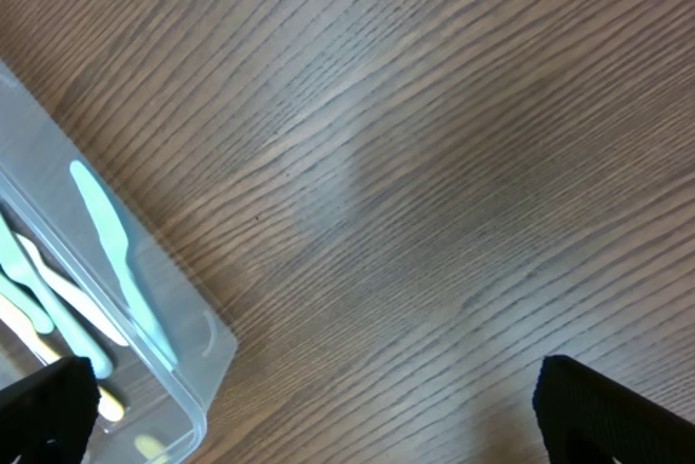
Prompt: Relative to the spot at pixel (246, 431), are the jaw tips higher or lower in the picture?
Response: In the picture, the jaw tips appear higher than the spot at pixel (246, 431).

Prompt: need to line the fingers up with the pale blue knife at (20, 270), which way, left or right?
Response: In this image, the pale blue knife at (20, 270) sits on the gripper's left.

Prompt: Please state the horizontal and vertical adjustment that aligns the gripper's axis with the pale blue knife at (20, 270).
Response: Aligning the claw with the pale blue knife at (20, 270) in the gripper's frame takes 23.0 centimetres left and 12.6 centimetres down.

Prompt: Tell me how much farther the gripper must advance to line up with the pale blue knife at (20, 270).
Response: The gripper's remaining advance to be level with the pale blue knife at (20, 270) is 23.6 centimetres.

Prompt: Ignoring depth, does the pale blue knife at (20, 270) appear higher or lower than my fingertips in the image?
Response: In the image, the pale blue knife at (20, 270) appears higher than the fingertips.

